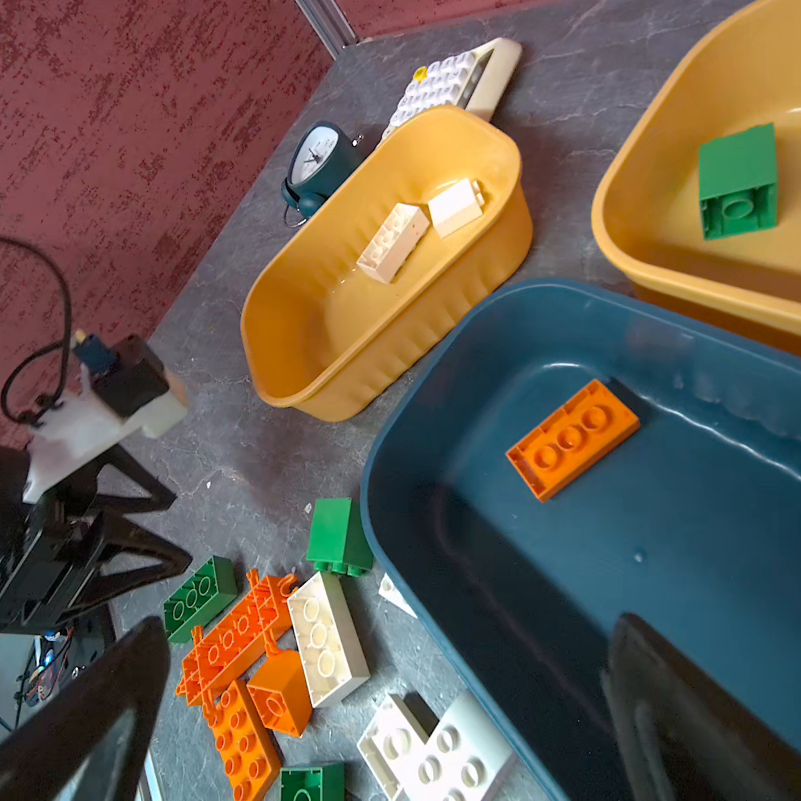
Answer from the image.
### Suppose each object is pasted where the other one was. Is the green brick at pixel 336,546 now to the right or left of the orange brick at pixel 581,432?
right

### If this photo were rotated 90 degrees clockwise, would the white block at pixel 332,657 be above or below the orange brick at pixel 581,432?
above

